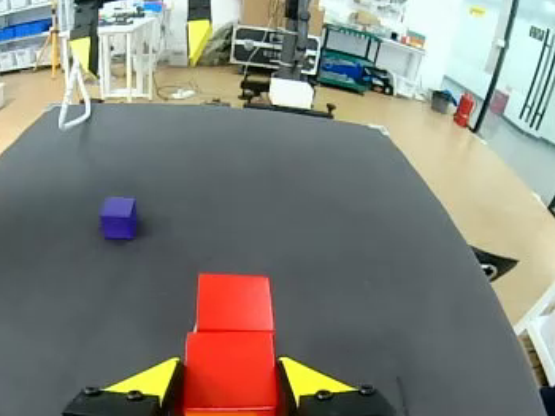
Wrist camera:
Give me the direct distance from point [421, 129] to the red cube at [229, 369]. A rough figure will do. Spell it out.
Three hundred seventy centimetres
Point [341, 130] — depth? A rough figure will do. Spell it out.
Sixty-two centimetres
What is the distance between the camera and the red cube at [229, 369]? A rough figure will do. Spell it out.
Ten centimetres
How long would a straight line from point [452, 405] to point [219, 173] be? A rough figure will do. Spell it out.
Thirty-seven centimetres
Point [421, 129] vs point [219, 173]: is the first one nearer the camera? Yes or no?
No
Say whether point [452, 405] sits closer to the lens than point [512, 111] does. Yes or no?
Yes
What is the distance between point [512, 111] and point [447, 69], measured point to point? A rough figure will do. Spell it out.
One hundred thirty-eight centimetres
Relative to the camera, is point [447, 69] farther off than point [164, 156]? Yes or no?
Yes
